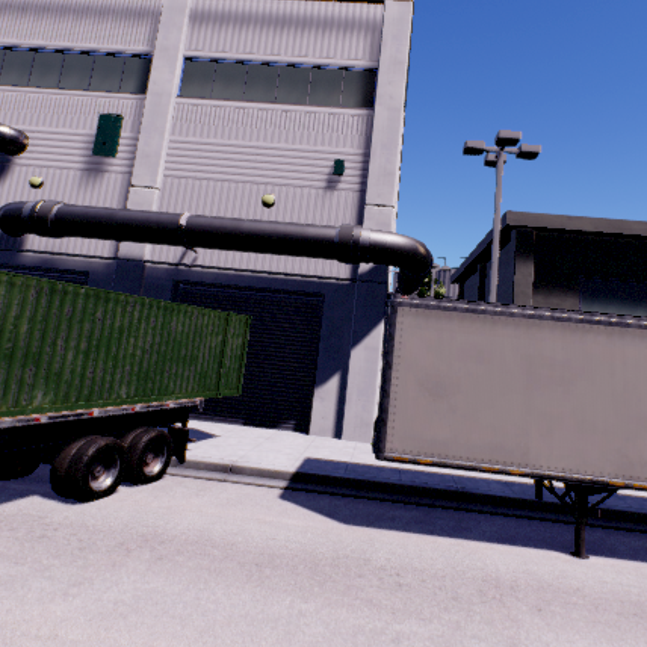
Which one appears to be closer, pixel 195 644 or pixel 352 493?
pixel 195 644

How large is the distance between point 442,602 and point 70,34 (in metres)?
20.9

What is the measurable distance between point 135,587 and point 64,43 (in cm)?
1886

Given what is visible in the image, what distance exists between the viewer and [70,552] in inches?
277

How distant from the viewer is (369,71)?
1602 centimetres

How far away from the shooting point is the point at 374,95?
52.2ft

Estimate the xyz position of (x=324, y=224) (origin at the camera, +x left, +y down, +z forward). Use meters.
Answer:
(-0.06, -3.34, 15.79)

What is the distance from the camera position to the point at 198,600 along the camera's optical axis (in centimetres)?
605

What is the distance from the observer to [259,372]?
1610cm

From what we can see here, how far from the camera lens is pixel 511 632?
19.1 ft

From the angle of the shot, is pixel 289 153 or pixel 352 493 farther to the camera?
pixel 289 153

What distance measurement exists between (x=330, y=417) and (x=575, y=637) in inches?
394

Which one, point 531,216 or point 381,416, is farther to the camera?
point 531,216

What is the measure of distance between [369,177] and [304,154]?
7.91ft

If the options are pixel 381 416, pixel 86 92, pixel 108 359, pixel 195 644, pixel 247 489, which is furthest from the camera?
pixel 86 92

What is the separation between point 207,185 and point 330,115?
481 centimetres

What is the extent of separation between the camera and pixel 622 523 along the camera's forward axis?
987 centimetres

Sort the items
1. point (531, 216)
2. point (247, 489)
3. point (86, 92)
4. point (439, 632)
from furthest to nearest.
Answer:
point (531, 216) > point (86, 92) > point (247, 489) > point (439, 632)

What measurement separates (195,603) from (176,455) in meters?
5.67

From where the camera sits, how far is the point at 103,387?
30.9ft

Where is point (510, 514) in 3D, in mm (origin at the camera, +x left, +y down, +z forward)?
(-3801, 3803, 9967)

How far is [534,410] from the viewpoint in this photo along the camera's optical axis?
321 inches

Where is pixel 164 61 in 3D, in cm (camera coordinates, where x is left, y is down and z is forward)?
(560, -932, 1665)
